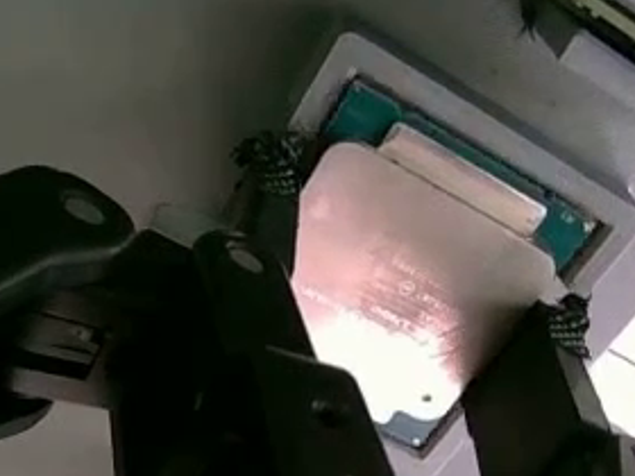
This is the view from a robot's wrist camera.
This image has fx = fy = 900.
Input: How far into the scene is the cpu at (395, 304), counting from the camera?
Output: Approximately 14.6cm.
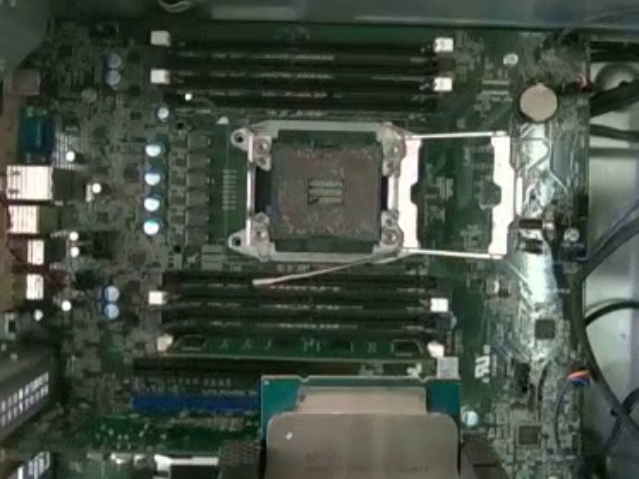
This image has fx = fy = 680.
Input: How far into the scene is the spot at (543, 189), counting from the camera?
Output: Approximately 37.0cm.
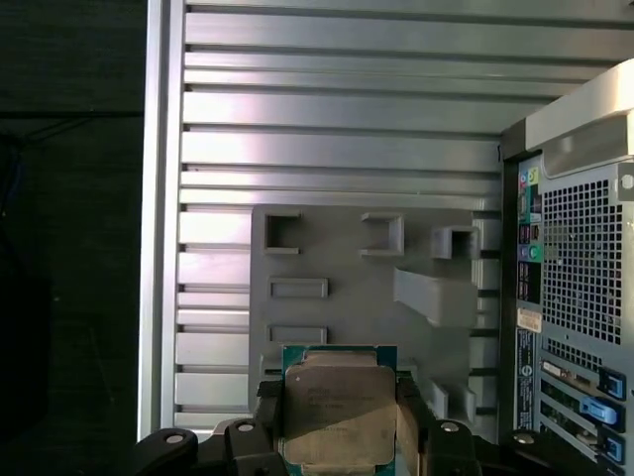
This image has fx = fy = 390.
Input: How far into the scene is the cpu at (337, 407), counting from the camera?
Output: Approximately 14.9cm.
